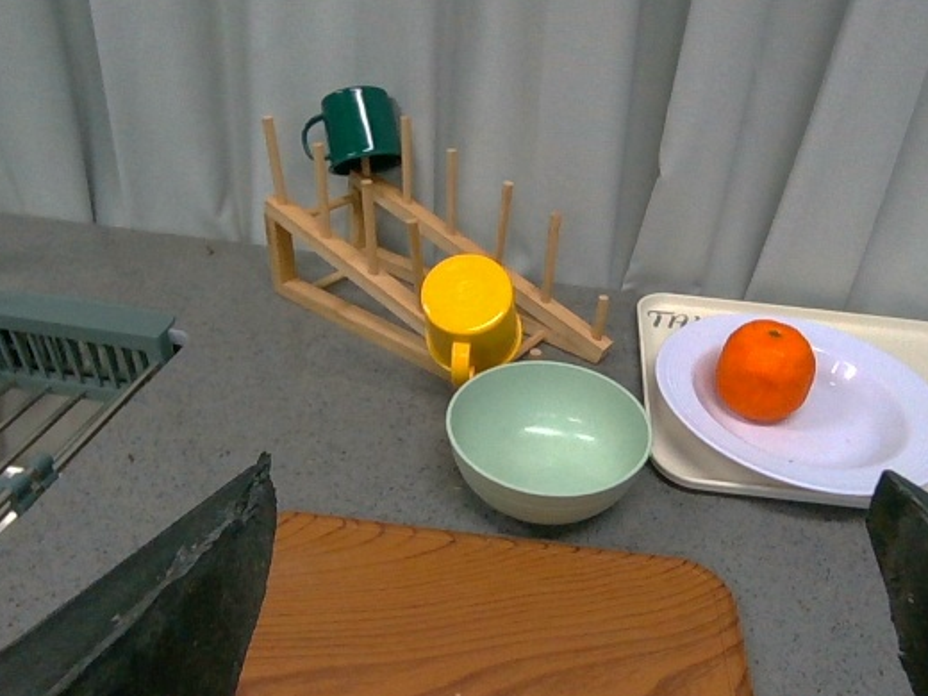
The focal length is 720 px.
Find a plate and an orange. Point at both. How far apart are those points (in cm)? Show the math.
Plate: pixel (868, 422), depth ≈ 58.7 cm
Orange: pixel (764, 368), depth ≈ 53.4 cm
Offset across the image ≈ 11.5 cm
Depth offset = 58.7 - 53.4 = 5.3 cm
Distance = √(offset across the image² + depth offset²) = √(11.5² + 5.3²) = 12.7 cm
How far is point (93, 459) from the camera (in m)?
0.51
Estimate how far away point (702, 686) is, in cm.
37.2
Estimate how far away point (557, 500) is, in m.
0.42
